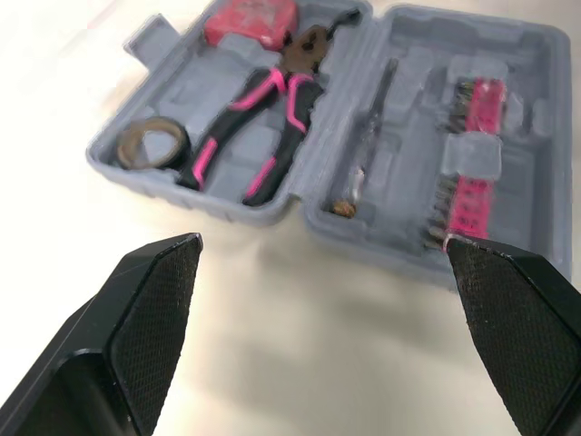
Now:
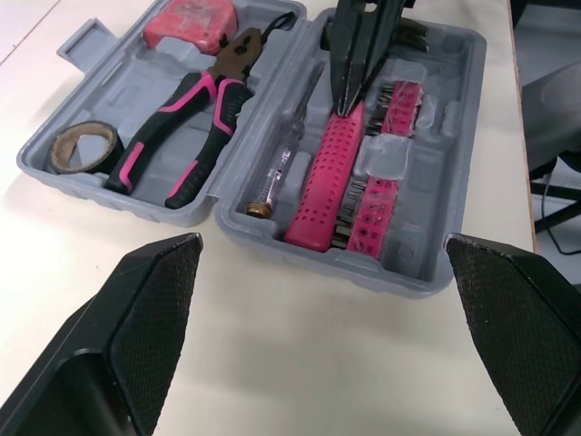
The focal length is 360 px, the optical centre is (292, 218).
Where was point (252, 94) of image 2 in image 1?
[324, 90]
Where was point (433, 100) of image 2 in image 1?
[519, 98]
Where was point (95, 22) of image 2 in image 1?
[159, 18]
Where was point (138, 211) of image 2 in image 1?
[214, 209]
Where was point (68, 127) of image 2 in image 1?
[133, 123]
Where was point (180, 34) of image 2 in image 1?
[243, 30]
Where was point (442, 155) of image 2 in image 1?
[532, 157]
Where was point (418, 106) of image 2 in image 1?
[504, 104]
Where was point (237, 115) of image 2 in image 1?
[310, 112]
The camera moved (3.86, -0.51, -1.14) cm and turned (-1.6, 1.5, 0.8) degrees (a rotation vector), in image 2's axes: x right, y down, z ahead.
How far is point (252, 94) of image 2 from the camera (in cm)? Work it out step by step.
In image 1: (324, 90)
Lens distortion: small
Without the rotation = (324, 90) rotated by (1.6, -1.5, -0.8) degrees = (313, 78)
Disparity in x = 313 - 252 = 61 px
Pixels from centre = 313 - 292 = 21 px
Depth = (focal length · move right - pixels from centre · move ahead) / disparity = (360 · 3.86 - 21 · (-1.14)) / 61 = (1389.6 - (-23.94)) / 61 = 1413.54 / 61 = 23.2 cm
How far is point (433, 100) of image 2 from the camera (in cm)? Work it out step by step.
In image 1: (519, 98)
Lens distortion: small
Without the rotation = (519, 98) rotated by (1.6, -1.5, -0.8) degrees = (506, 86)
Disparity in x = 506 - 433 = 73 px
Pixels from centre = 506 - 292 = 214 px
Depth = (focal length · move right - pixels from centre · move ahead) / disparity = (360 · 3.86 - 214 · (-1.14)) / 73 = (1389.6 - (-243.96)) / 73 = 1633.56 / 73 = 22.4 cm
